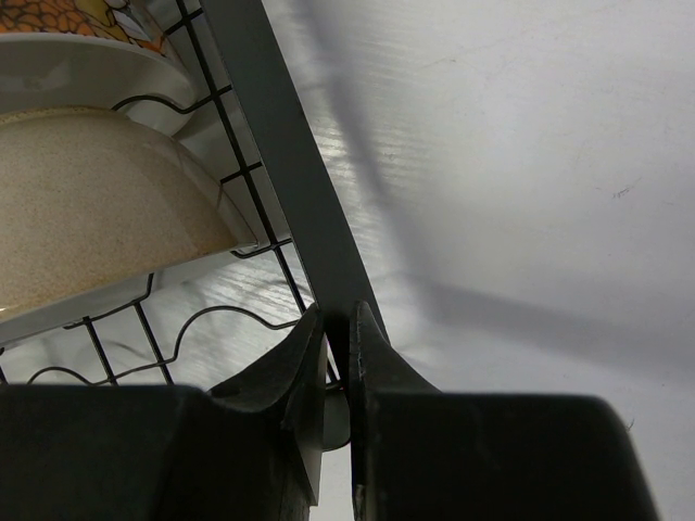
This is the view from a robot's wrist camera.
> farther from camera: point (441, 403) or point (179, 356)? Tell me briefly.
The farther one is point (179, 356).
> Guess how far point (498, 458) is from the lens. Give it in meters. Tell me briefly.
Close to 0.030 m.
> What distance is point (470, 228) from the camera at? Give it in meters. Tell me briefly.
It's roughly 0.183 m from the lens.
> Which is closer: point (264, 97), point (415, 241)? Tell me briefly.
Point (264, 97) is closest.
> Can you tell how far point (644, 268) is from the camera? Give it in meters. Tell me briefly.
Roughly 0.165 m.
